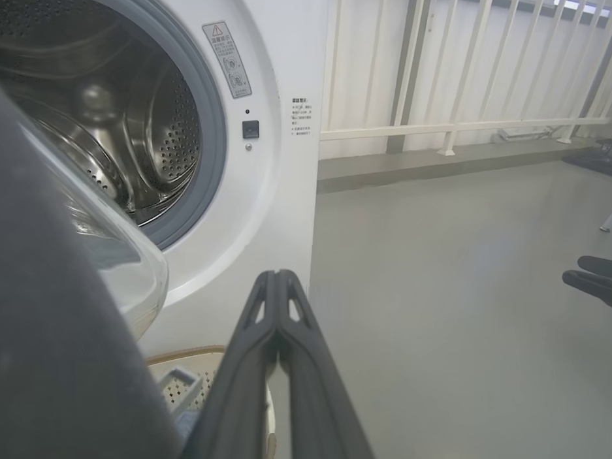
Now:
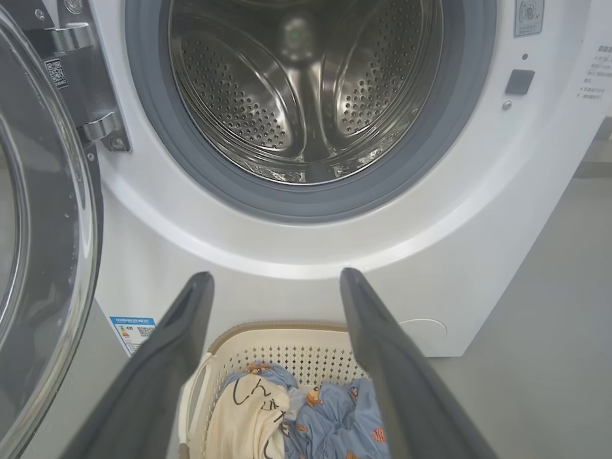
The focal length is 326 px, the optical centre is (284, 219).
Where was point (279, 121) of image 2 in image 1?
[99, 176]
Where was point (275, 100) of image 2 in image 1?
[88, 158]
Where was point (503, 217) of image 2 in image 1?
[278, 228]
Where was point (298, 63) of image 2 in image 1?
[102, 123]
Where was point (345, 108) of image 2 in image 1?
[161, 157]
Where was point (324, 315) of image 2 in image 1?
[161, 349]
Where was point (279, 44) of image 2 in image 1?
[78, 109]
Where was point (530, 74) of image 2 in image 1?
[256, 122]
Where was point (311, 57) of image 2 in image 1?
[114, 117]
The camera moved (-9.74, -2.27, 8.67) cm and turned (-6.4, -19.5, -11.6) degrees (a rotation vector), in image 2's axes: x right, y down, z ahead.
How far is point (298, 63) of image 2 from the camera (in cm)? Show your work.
Match in image 1: (102, 123)
Lens distortion: small
Without the rotation = (102, 123) rotated by (6.4, 19.5, 11.6) degrees = (247, 73)
Shift in x = 247 - 298 = -51 px
Pixels from centre = 247 - 284 = -37 px
Depth = (focal length · move right - pixels from centre · move ahead) / shift = (326 · (-9.74) - (-37) · 8.67) / (-51) = (-3175.24 - (-320.79)) / (-51) = -2854.45 / (-51) = 56.0 cm
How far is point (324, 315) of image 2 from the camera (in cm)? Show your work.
Match in image 1: (161, 349)
Lens distortion: small
Without the rotation = (161, 349) rotated by (6.4, 19.5, 11.6) degrees = (261, 287)
Shift in x = 261 - 324 = -63 px
Pixels from centre = 261 - 284 = -23 px
Depth = (focal length · move right - pixels from centre · move ahead) / shift = (326 · (-9.74) - (-23) · 8.67) / (-63) = (-3175.24 - (-199.41)) / (-63) = -2975.83 / (-63) = 47.2 cm
